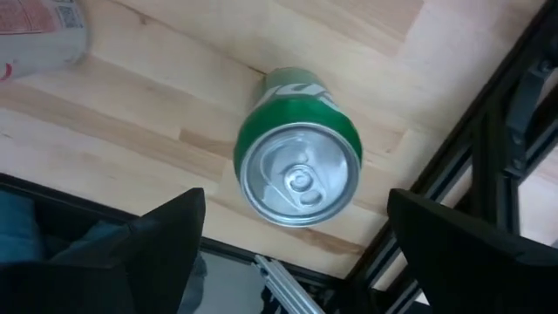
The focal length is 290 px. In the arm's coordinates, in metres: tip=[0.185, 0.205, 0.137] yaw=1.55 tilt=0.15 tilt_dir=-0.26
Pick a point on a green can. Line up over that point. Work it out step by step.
Green can: pixel (299, 174)
Going straight down, the gripper lands at: (303, 173)
Offset right in the picture ≈ -0.001 m
Offset up in the picture ≈ 0.000 m
Picture right, in the arm's axes = (cos(yaw), sin(yaw)) = (cos(1.55), sin(1.55)) = (0.021, 1.000)
Picture up, in the arm's axes = (-sin(yaw), cos(yaw)) = (-1.000, 0.021)
Move = offset right · picture right + offset up · picture up = -0.001 · (0.021, 1.000) + 0.000 · (-1.000, 0.021) = (0.000, -0.001) m
Goal = tip + move = (0.185, 0.205) + (0.000, -0.001) = (0.185, 0.204) m
Distance to move = √(0.000² + (-0.001)²) = 0.001 m
Lined up to begin with (within 0.02 m)? 0.001 < 0.02, so yes
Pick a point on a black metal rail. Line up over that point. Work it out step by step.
Black metal rail: pixel (497, 149)
Going straight down, the gripper lands at: (303, 173)
Offset right in the picture ≈ 0.144 m
Offset up in the picture ≈ -0.024 m, ignoring height (the point only appears above the landing spot because of the viewpoint)
Picture right, in the arm's axes = (cos(yaw), sin(yaw)) = (cos(1.55), sin(1.55)) = (0.021, 1.000)
Picture up, in the arm's axes = (-sin(yaw), cos(yaw)) = (-1.000, 0.021)
Move = offset right · picture right + offset up · picture up = 0.144 · (0.021, 1.000) + (-0.024) · (-1.000, 0.021) = (0.027, 0.143) m
Goal = tip + move = (0.185, 0.205) + (0.027, 0.143) = (0.212, 0.348) m
Distance to move = √(0.027² + 0.143²) = 0.146 m
Lined up to begin with (within 0.02 m)? 0.146 ≥ 0.02, so no
